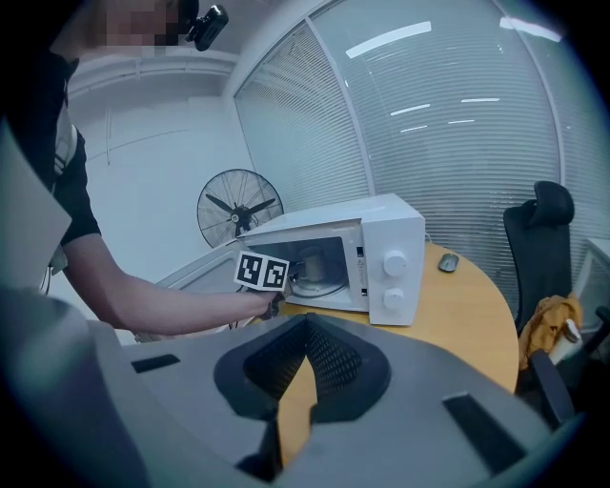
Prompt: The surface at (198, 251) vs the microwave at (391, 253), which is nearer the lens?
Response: microwave at (391, 253)

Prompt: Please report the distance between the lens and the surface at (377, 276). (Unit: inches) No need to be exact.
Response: 9

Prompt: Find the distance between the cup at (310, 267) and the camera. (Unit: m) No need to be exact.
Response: 0.43

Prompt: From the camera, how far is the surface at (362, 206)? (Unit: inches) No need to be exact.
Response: 13

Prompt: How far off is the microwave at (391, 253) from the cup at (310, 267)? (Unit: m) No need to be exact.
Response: 0.26

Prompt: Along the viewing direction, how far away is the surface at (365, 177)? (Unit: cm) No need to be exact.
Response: 76

